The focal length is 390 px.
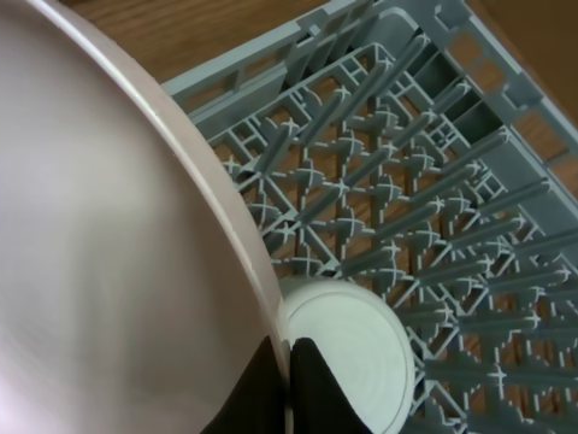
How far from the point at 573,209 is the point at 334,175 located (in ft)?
0.758

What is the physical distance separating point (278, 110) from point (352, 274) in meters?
0.160

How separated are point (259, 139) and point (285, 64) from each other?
0.212ft

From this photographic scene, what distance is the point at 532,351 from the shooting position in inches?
14.08

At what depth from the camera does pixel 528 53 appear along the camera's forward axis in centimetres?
50.4

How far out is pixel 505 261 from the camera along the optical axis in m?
0.379

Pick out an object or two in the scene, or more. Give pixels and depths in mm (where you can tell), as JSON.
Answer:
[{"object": "light grey bowl", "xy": [353, 353], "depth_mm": 215}, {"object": "pale pink plate", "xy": [48, 241]}, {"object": "grey dish rack", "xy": [483, 181]}]

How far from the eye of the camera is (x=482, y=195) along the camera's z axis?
40.1 cm

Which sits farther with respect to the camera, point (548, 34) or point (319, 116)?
point (548, 34)

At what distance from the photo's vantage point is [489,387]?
0.331 m

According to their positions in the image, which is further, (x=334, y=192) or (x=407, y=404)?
(x=334, y=192)

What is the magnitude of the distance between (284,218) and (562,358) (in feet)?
0.955

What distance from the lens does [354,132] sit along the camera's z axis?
0.381 meters

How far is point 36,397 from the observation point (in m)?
0.145

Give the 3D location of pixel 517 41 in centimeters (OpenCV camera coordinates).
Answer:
(29.7, -22.9, 50.5)

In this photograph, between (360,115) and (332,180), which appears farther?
(360,115)

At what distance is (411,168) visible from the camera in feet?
1.250

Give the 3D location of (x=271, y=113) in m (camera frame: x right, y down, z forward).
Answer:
(-0.016, -0.092, 0.350)
